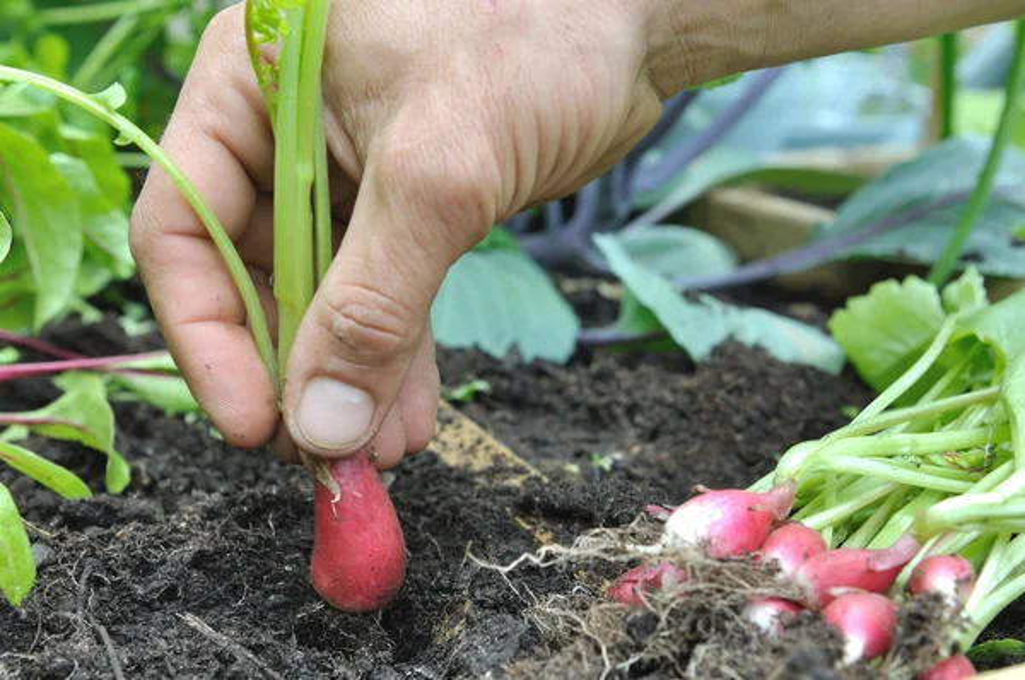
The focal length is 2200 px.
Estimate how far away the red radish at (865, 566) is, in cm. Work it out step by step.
Edge pixels: (796, 576), (918, 551)
Real size ≈ 2.2 cm
Size in the image = √((918 − 796)² + (576 − 551)²) = 125 px
Distance = focal length × real size ÷ size in the image = 2200 × 2.2 ÷ 125 = 38.7 cm
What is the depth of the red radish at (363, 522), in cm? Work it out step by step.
Edge pixels: (358, 453), (357, 612)
Real size ≈ 3.1 cm
Size in the image = √((358 − 357)² + (612 − 453)²) = 159 px
Distance = focal length × real size ÷ size in the image = 2200 × 3.1 ÷ 159 = 42.9 cm
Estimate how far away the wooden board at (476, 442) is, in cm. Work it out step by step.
Edge pixels: (439, 404), (544, 481)
Real size ≈ 3.0 cm
Size in the image = √((544 − 439)² + (481 − 404)²) = 130 px
Distance = focal length × real size ÷ size in the image = 2200 × 3.0 ÷ 130 = 50.8 cm
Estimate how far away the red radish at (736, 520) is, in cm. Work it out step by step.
Edge pixels: (664, 525), (788, 513)
Real size ≈ 2.3 cm
Size in the image = √((788 − 664)² + (525 − 513)²) = 125 px
Distance = focal length × real size ÷ size in the image = 2200 × 2.3 ÷ 125 = 40.5 cm
